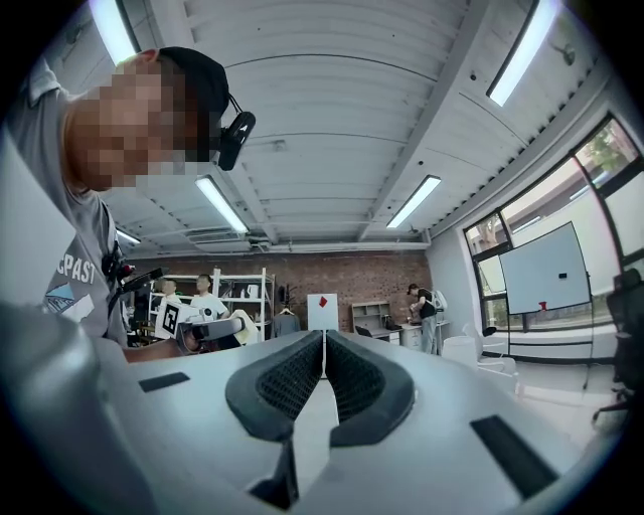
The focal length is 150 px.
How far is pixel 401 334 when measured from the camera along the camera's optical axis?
2.69 m

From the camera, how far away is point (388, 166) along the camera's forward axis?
168.5 centimetres

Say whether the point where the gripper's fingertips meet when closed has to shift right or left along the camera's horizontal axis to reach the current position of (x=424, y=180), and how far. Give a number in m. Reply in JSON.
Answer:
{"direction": "right", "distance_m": 1.157}

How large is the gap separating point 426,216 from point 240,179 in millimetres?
3399

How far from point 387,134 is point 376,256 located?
2.72 meters

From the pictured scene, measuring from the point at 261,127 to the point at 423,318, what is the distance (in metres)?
3.67

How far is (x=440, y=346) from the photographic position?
8.520 ft

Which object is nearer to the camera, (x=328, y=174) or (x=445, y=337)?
(x=328, y=174)

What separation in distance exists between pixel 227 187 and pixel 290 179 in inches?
36.15

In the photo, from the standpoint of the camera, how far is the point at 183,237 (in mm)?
3008

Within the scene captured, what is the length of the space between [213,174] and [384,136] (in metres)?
2.09

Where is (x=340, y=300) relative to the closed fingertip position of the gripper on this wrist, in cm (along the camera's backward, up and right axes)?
(-314.4, -89.8, 37.5)

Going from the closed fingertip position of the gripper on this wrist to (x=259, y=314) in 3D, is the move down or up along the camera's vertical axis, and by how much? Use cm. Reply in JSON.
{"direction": "down", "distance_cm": 102.0}

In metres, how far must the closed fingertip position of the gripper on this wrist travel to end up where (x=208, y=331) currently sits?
0.24

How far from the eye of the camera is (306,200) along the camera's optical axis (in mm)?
2329

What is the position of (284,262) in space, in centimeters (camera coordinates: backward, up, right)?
(-345.6, -12.2, -91.0)

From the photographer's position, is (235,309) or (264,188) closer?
(264,188)

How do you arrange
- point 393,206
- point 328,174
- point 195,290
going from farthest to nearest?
point 195,290 → point 393,206 → point 328,174

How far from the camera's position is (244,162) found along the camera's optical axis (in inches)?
59.73

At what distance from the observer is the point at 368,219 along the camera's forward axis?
2752 millimetres

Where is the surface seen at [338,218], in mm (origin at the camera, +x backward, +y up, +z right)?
(-2893, 734, 287)

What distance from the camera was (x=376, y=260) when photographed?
11.702ft

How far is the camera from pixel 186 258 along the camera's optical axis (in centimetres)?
335.4

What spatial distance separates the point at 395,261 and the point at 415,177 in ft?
7.21

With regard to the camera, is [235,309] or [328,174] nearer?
[328,174]

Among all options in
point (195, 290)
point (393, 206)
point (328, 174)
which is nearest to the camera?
point (328, 174)

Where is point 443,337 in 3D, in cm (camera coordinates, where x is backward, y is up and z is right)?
(-283.3, -192.0, 283.6)
